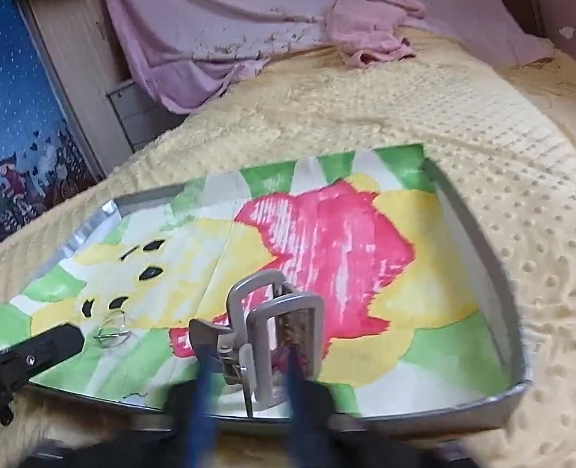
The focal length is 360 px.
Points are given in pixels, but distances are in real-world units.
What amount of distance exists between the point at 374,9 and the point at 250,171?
98.8 cm

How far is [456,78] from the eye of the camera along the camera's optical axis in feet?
2.051

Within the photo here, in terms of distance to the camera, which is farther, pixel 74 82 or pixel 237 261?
pixel 74 82

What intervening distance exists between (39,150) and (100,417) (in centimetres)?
104.9

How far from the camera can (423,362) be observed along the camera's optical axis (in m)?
0.165

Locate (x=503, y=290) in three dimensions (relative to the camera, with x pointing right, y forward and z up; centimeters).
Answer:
(11.4, 15.8, -2.6)

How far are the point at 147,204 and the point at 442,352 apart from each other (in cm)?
32.9

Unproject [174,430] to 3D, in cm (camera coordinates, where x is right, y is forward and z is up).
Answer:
(-2.5, 6.9, -4.5)

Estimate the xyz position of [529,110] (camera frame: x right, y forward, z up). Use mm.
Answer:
(396, 451, 206)

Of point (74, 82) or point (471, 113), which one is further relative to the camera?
point (74, 82)

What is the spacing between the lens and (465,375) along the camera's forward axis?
0.150 meters

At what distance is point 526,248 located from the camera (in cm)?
21.9

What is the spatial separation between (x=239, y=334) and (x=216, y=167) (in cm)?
34.6

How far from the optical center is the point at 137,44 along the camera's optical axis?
4.011 feet

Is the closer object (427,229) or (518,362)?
(518,362)

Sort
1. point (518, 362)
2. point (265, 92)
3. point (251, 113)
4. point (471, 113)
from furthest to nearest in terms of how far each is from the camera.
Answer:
point (265, 92) → point (251, 113) → point (471, 113) → point (518, 362)

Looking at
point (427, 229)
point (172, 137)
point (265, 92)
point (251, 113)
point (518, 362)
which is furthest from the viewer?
point (265, 92)

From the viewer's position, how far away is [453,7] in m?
1.118

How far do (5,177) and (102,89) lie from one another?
0.661 meters

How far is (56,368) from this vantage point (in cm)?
20.2

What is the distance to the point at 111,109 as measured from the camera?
4.282 feet

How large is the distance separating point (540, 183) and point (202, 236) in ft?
1.065

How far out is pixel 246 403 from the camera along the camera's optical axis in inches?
5.44
